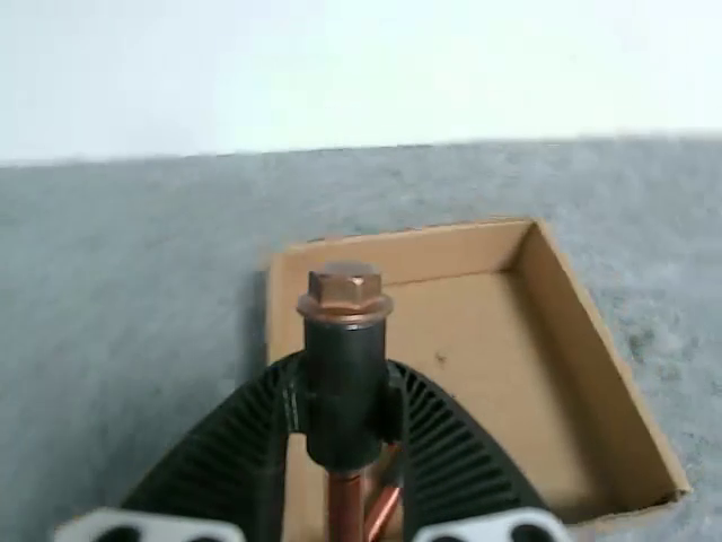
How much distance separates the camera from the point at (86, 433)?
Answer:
The depth is 251 millimetres.
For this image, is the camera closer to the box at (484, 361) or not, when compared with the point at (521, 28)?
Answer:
Yes.
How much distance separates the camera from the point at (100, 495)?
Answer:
I'd say 231 millimetres.
